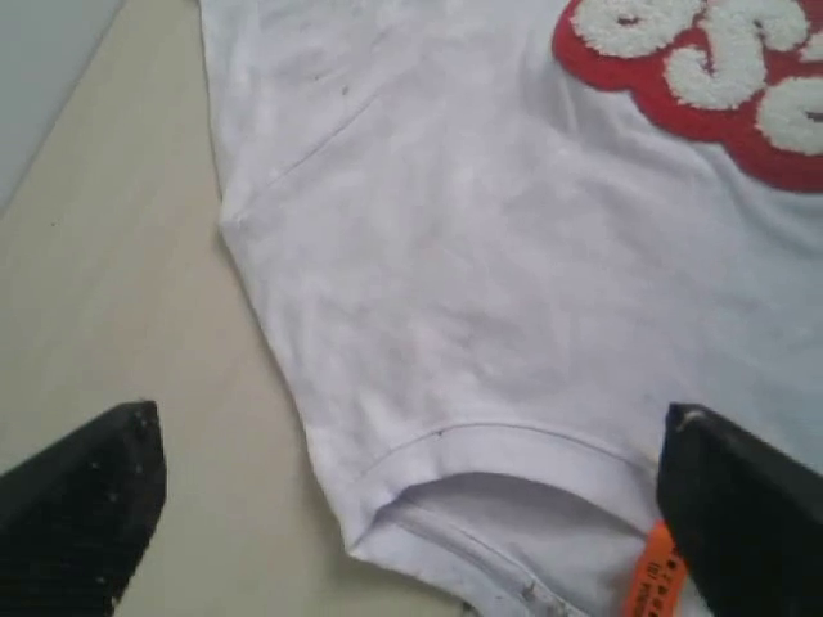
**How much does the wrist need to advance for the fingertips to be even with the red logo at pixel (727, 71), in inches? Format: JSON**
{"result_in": 5.2}

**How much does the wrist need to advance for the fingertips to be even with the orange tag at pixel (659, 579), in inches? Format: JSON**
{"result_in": 2.0}

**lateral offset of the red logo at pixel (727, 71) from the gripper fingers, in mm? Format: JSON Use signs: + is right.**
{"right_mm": 109}

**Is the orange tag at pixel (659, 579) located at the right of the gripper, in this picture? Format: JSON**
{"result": true}

